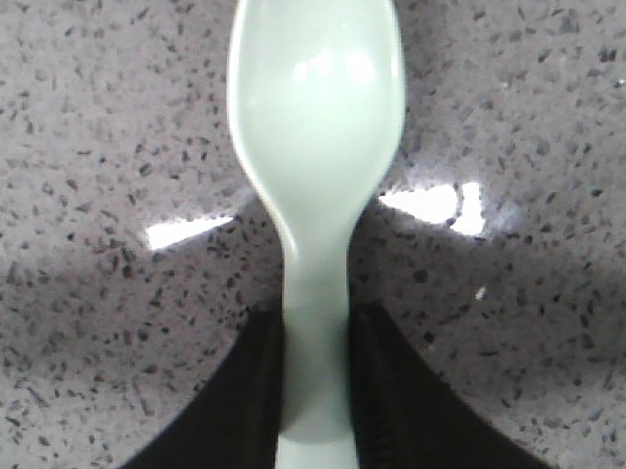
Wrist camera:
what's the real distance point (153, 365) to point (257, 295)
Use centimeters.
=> Estimated: 2.8 centimeters.
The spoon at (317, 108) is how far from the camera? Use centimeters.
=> Around 10.7 centimeters.
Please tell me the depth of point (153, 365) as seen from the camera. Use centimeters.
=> Looks like 13.1 centimeters.
